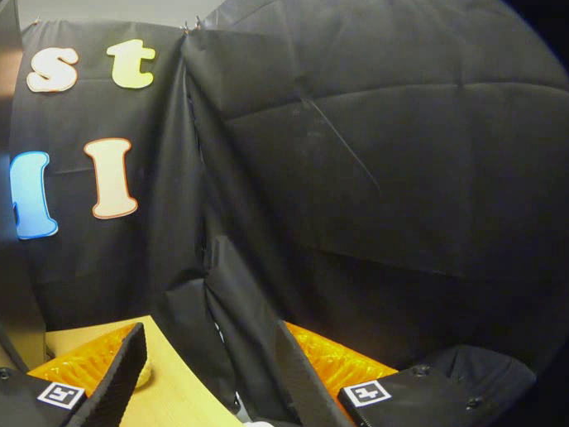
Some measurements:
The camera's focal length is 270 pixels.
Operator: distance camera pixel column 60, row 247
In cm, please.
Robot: 61.2
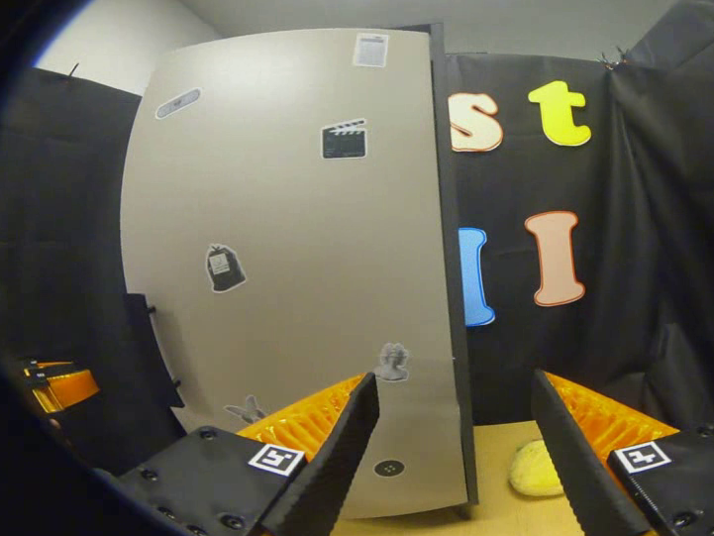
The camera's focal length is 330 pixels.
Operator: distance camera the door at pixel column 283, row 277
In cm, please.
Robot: 35.7
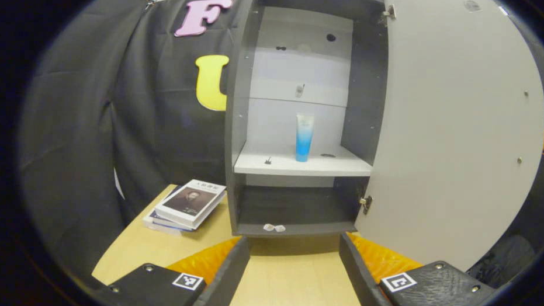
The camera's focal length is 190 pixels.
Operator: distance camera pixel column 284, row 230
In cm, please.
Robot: 49.4
